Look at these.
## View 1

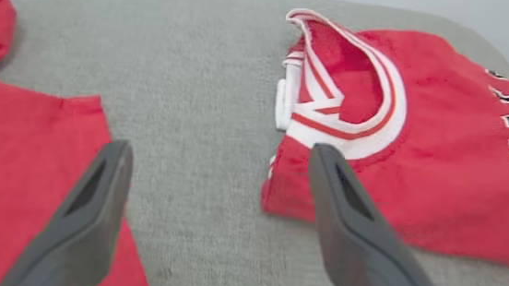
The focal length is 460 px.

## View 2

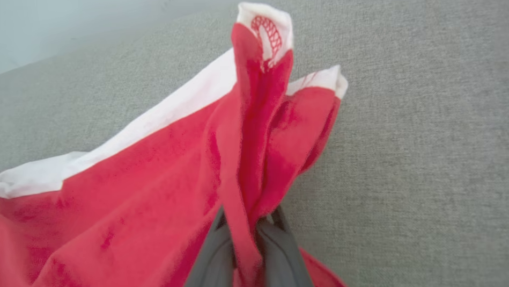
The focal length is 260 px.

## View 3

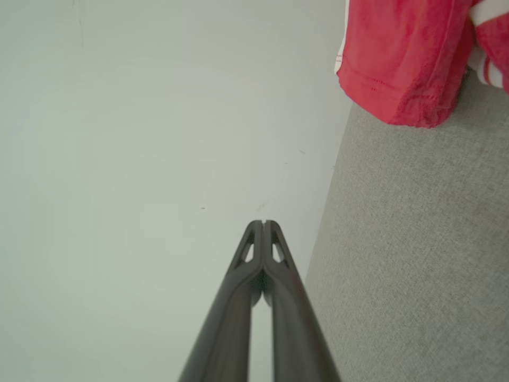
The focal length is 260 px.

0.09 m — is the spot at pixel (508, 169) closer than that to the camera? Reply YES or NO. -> NO
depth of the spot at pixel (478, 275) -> 0.138 m
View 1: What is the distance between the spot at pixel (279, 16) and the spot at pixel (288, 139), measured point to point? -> 0.204 m
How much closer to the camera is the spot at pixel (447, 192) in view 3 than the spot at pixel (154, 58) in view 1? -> 0.137 m
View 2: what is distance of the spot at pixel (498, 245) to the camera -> 0.123 m
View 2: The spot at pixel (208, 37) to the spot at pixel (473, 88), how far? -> 0.211 m
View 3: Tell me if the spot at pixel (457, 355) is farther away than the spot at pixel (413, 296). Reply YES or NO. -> NO
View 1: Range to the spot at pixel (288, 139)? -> 0.210 m
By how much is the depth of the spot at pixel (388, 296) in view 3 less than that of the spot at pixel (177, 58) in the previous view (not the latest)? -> 0.038 m
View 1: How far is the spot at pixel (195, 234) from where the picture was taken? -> 0.221 m
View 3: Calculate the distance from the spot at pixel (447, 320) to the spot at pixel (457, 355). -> 0.019 m
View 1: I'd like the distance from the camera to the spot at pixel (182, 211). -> 0.227 m
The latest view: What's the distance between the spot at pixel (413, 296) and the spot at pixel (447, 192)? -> 0.080 m
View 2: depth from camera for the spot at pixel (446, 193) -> 0.138 m
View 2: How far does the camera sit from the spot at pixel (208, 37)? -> 0.253 m
